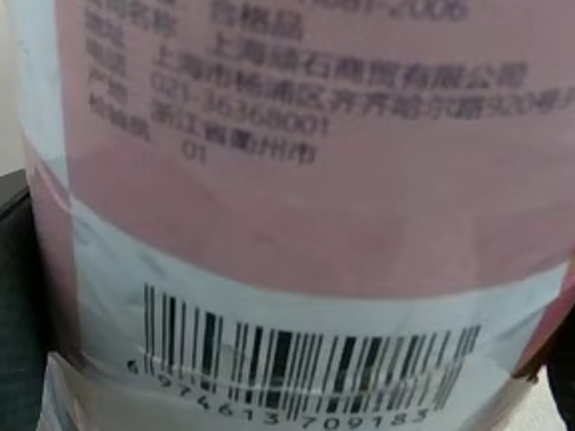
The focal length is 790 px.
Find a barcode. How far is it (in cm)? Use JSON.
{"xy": [289, 371], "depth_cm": 6.3}
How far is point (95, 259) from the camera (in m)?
0.066
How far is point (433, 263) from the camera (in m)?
0.058
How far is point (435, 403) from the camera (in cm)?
6.8
